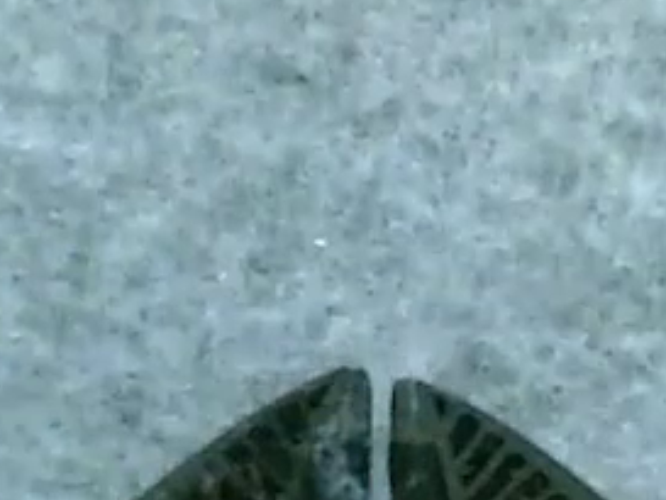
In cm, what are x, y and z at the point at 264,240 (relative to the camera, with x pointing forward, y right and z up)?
(14.3, -0.9, 0.1)

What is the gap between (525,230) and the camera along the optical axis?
0.455 ft

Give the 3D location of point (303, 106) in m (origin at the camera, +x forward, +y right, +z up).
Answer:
(0.144, -0.004, 0.019)

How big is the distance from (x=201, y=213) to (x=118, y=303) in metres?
0.015

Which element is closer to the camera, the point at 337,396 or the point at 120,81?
the point at 337,396

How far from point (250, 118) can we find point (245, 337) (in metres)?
0.028

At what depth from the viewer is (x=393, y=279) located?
140mm

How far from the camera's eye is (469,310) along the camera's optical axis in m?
0.139

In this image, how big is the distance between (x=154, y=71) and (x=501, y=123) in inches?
1.81

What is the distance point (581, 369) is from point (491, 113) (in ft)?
0.114

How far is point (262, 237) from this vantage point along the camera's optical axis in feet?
0.470

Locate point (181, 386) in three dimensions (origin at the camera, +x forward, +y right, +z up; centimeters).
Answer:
(14.3, -1.9, -1.7)

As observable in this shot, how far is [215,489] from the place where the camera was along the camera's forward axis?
0.352ft

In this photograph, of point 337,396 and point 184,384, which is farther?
point 184,384

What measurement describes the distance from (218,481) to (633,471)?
5.4 cm

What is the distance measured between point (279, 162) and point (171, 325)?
2.5 cm

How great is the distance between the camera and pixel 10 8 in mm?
151

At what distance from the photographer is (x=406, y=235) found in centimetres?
14.1

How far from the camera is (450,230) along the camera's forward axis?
14.0cm

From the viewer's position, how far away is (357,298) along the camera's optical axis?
0.461ft
